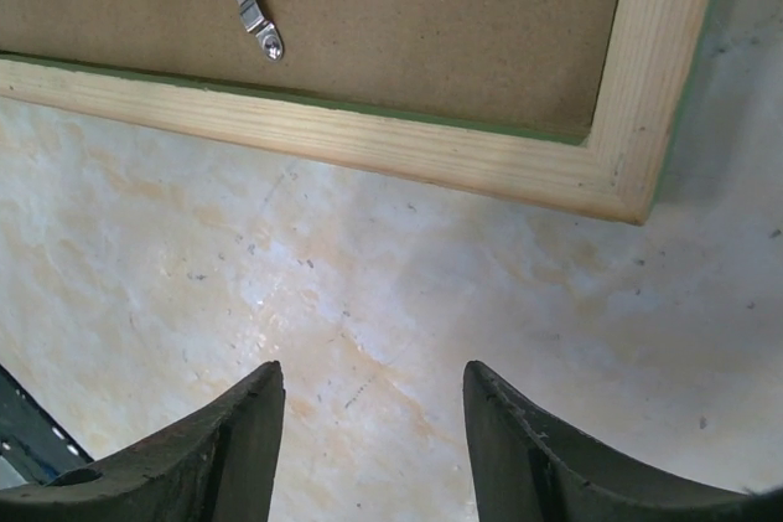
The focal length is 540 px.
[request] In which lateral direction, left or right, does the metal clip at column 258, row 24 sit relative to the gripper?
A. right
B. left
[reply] B
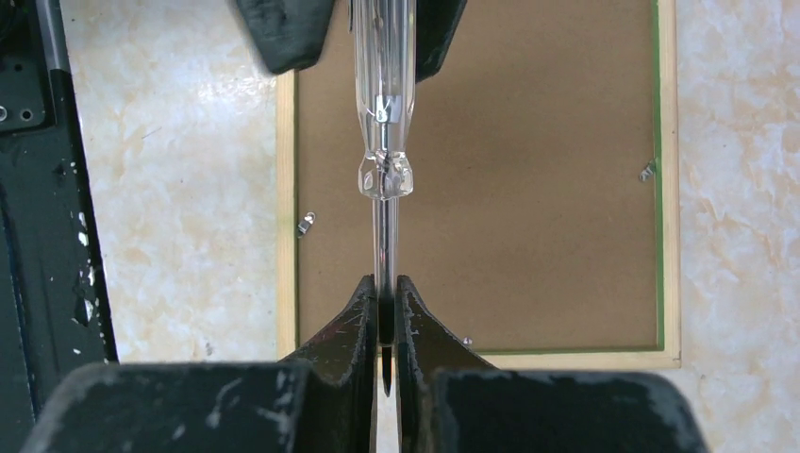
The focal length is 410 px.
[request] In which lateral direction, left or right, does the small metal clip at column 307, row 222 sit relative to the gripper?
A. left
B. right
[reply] A
